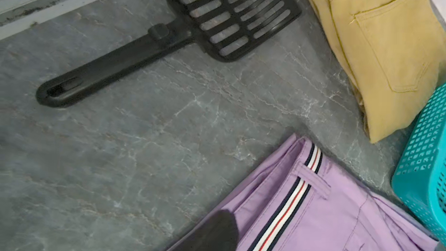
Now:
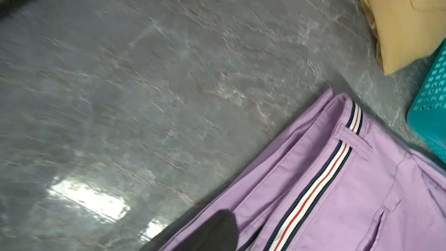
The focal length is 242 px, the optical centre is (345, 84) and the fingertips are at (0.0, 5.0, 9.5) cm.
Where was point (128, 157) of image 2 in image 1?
[155, 210]
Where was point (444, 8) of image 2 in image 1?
[415, 90]
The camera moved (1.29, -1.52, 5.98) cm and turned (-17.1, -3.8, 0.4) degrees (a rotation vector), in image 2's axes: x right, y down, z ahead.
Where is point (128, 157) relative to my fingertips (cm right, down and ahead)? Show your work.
In image 1: (155, 210)
Lens distortion: small
With the camera's turn undone = (155, 210) rotated by (17.1, 3.8, -0.4) degrees = (197, 126)
Parallax in x = 197 - 128 = 69 px
Pixels from centre = 197 - 345 = -148 px
Depth = (focal length * move right - pixels from centre * move ahead) / parallax = (242 * 1.29 - (-148) * 5.98) / 69 = (312.18 - (-885.04)) / 69 = 1197.22 / 69 = 17.4 cm
Right of the camera: about -15.7 cm
Down from the camera: about 4.9 cm
From the fingertips = (right, down, depth) - fingertips = (-15.7, 4.9, 17.4) - (0.0, 5.0, 9.5) = (-15.7, -0.1, 7.9) cm
Would the fingertips close on that exact spot? no
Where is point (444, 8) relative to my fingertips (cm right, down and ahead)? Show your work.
In image 1: (415, 90)
Lens distortion: small
With the camera's turn undone = (415, 90) rotated by (17.1, 3.8, -0.4) degrees = (436, 15)
Parallax in x = 436 - 444 = -8 px, too small to triangulate
Estimated depth: about 28.8 cm
Right of the camera: about 11.8 cm
Down from the camera: about -8.5 cm
From the fingertips = (right, down, depth) - fingertips = (11.8, -8.5, 28.8) - (0.0, 5.0, 9.5) = (11.8, -13.5, 19.3) cm
Would the fingertips close on that exact spot? no
